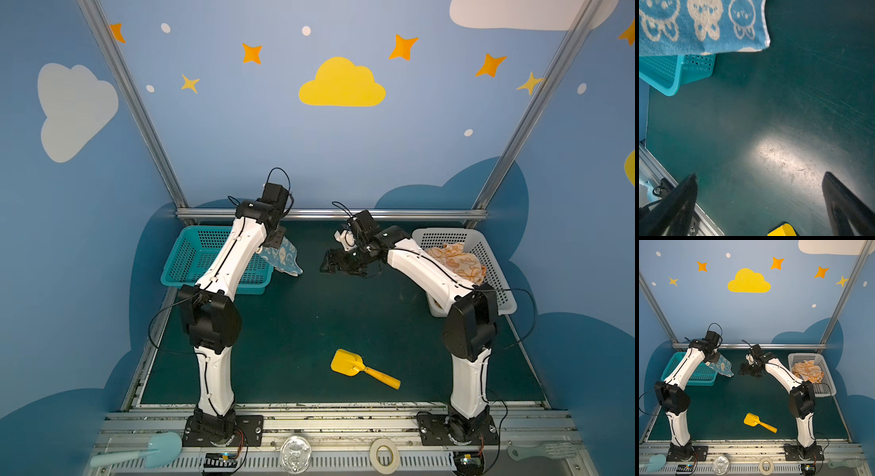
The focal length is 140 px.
### The white hem at x=767, y=42 right of the gripper? Yes or no?
Yes.

### If we only count the gripper's forward direction, how far is the white hem at x=767, y=42 from the fingertips? (in metres) Digits only.
0.21

### In the wrist-mounted camera's picture, how far above or below the tool's aim does the white hem at x=767, y=42 appear? (in metres)
0.06 up

